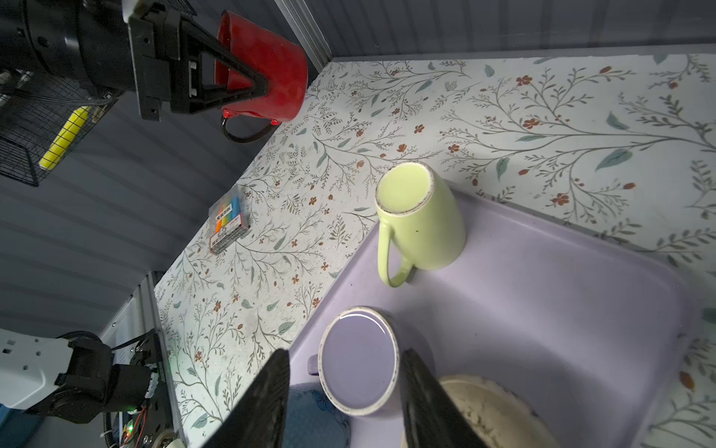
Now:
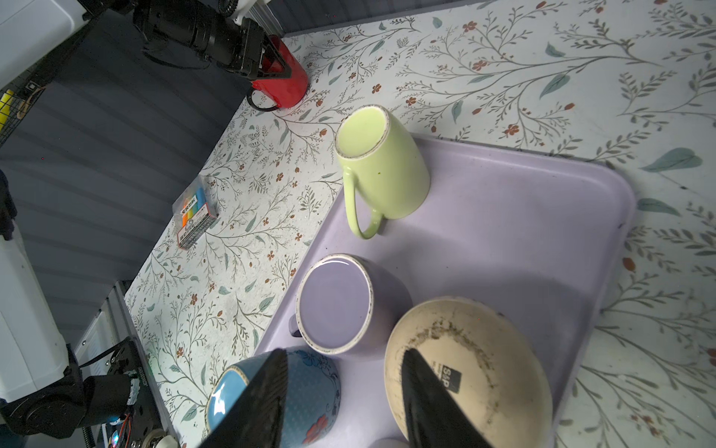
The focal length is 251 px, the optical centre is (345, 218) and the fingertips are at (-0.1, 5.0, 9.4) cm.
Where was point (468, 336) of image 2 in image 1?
[497, 438]
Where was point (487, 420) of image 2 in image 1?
out of view
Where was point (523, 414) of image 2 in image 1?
out of view
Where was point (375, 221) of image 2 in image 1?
[404, 270]
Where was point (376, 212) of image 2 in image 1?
[407, 261]
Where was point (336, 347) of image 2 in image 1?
[355, 408]
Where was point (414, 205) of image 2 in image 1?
[447, 260]
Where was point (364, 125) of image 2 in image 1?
[408, 183]
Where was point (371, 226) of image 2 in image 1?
[400, 274]
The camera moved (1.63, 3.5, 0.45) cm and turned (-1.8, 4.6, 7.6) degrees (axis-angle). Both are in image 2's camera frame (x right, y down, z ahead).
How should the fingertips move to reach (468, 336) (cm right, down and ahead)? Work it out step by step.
In image 1: (497, 438)
Lens distortion: small, but non-square pixels can throw off triangulation
Depth by eye ≈ 14.6 cm
Right of the camera ≈ 7.2 cm
Down from the camera ≈ 6.4 cm
From the fingertips = (right, down, depth) - fingertips = (7.2, 6.4, 14.6) - (-0.1, 5.0, 9.4) = (7.3, 1.4, 5.2) cm
Would closing now pinch that exact spot? no
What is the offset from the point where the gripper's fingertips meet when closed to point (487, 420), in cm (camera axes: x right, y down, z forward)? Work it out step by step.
In image 1: out of view, so can't triangulate
Depth by eye ≈ 12.9 cm
Right of the camera ≈ 7.4 cm
Down from the camera ≈ 9.7 cm
From the fingertips = (right, down, depth) - fingertips = (7.4, 9.7, 12.9) - (-0.1, 5.0, 9.4) = (7.5, 4.7, 3.5) cm
Would closing now pinch that exact spot? no
